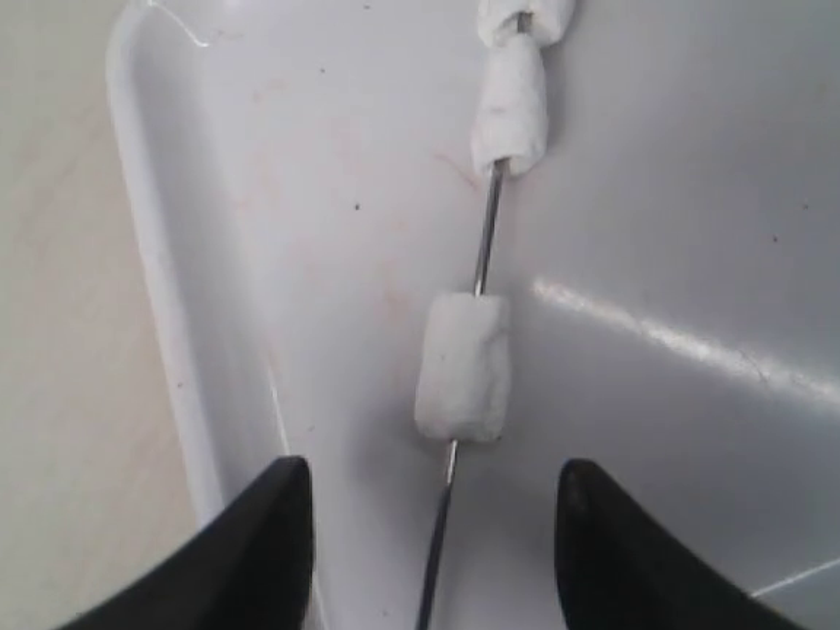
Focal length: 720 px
### In 3D, how far are the fingertips from the tray at <696, 258>?
(a) 1.6 inches (b) 5.1 inches (c) 2.9 inches
(c) 2.9 inches

